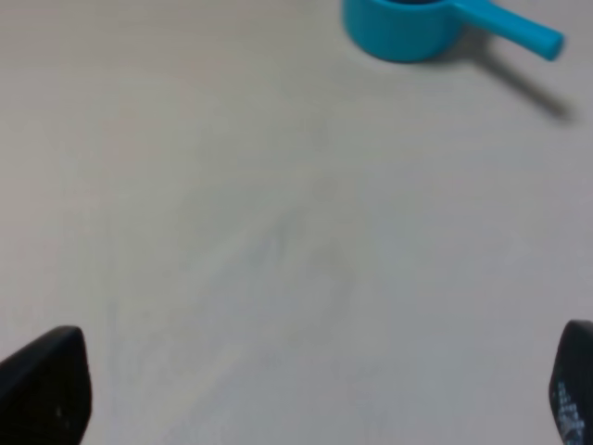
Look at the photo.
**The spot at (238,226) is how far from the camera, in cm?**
41.9 cm

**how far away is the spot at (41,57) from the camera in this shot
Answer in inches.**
20.1 in

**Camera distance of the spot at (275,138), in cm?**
46.3 cm

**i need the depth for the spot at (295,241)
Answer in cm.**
41.2 cm

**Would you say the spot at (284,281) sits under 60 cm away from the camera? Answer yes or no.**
yes

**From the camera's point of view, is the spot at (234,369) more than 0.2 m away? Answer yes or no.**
yes

